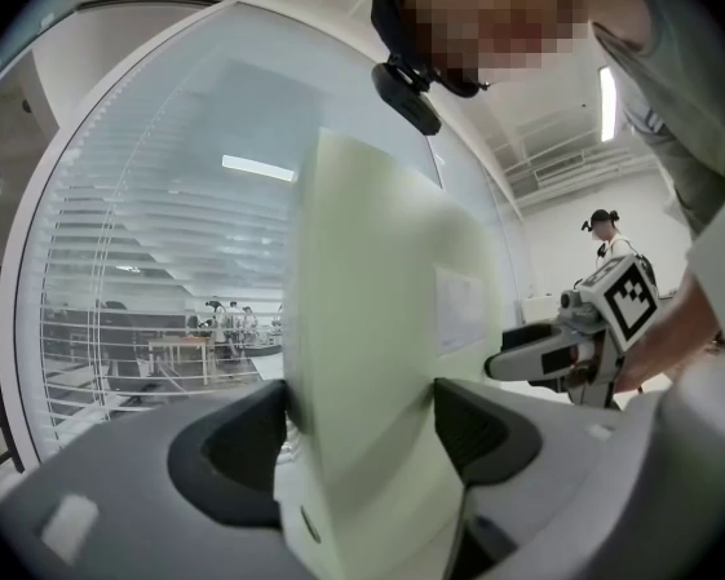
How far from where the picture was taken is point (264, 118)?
0.314m

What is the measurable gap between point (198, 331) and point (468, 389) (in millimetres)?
320

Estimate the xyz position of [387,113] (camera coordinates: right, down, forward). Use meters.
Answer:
(0.100, -0.701, 0.611)

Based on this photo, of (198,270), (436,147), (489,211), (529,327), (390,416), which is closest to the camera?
(390,416)

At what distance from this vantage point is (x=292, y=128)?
0.356 m

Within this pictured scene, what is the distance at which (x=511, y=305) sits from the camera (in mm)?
1139

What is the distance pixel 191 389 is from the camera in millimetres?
205

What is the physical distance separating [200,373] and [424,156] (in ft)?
3.171

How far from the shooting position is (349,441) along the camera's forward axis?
2.47 inches

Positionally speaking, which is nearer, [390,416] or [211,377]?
[390,416]

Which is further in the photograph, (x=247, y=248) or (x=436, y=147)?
(x=436, y=147)

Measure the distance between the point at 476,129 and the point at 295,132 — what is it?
3.062 metres

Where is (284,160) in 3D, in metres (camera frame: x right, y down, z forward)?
(-0.158, -0.265, 0.340)

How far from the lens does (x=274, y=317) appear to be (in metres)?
0.300

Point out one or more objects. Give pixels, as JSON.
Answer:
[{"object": "slab", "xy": [370, 348]}]

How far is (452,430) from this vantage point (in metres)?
0.066

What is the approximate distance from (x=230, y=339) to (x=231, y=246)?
145mm

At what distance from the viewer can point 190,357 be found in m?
0.213
